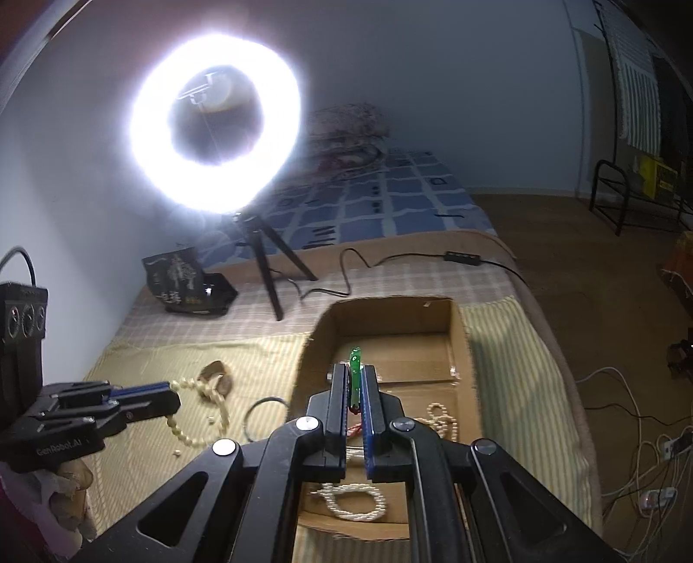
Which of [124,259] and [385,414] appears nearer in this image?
[385,414]

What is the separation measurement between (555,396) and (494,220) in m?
1.243

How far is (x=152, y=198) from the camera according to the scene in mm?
688

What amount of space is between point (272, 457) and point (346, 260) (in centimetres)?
49.6

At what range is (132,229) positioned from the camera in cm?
61.9

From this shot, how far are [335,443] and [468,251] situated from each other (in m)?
0.496

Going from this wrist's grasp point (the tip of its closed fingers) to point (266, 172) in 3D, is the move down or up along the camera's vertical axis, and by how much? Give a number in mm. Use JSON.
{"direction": "up", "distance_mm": 221}

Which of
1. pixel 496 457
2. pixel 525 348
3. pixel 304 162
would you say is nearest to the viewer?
pixel 496 457

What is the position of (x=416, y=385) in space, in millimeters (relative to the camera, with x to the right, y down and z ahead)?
(79, 99, 297)

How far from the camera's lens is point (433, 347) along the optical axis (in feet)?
1.081

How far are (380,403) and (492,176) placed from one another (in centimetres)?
179.9

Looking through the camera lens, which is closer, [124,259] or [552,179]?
[124,259]

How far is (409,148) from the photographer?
1.363 m

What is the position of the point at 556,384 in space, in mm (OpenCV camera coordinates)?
(253, 101, 240)

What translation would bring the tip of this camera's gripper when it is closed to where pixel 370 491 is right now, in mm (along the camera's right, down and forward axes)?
(20, 147, 80)

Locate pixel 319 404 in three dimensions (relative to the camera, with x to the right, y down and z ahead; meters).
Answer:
(-0.011, 0.038, 0.093)

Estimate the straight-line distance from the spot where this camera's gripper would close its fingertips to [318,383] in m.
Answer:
0.190

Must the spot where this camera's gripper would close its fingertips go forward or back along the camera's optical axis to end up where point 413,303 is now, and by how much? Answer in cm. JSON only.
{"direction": "forward", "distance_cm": 19.7}

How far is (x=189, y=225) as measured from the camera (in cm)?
89.1

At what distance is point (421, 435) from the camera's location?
74 mm

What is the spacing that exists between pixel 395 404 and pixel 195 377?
1.339ft

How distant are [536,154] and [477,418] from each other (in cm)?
184.1

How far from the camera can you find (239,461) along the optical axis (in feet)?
0.204

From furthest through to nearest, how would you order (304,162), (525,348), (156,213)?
(304,162), (156,213), (525,348)

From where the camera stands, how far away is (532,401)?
23.8cm

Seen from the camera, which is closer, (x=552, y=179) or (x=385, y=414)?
(x=385, y=414)

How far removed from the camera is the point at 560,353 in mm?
288
